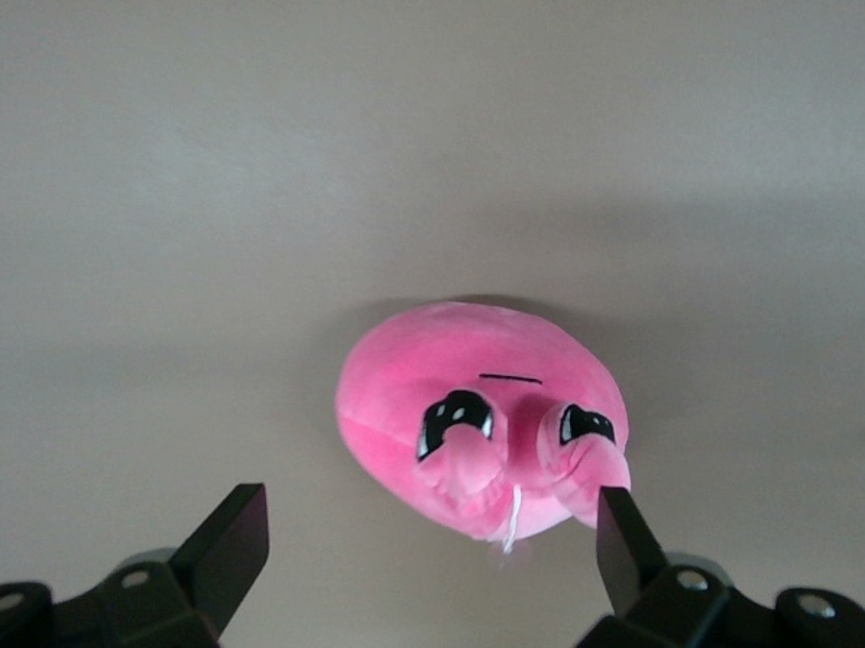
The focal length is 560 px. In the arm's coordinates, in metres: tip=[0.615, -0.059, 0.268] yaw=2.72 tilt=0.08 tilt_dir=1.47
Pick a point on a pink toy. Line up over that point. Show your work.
Pink toy: pixel (478, 410)
Spot straight below the gripper: (441, 394)
Gap right in the image ≈ 0.018 m
Gap up in the image ≈ -0.002 m
Image right, in the arm's axes = (cos(yaw), sin(yaw)) = (cos(2.72), sin(2.72)) = (-0.912, 0.409)
Image up, in the arm's axes = (-sin(yaw), cos(yaw)) = (-0.409, -0.912)
Move = gap right × image right + gap up × image up = 0.018 × (-0.912, 0.409) + (-0.002) × (-0.409, -0.912) = (-0.016, 0.009) m
Goal = tip + move = (0.615, -0.059) + (-0.016, 0.009) = (0.599, -0.050) m
Length of the move = √((-0.016)² + 0.009²) = 0.018 m
Lined up before moving (within 0.02 m)? 0.018 < 0.02, so yes
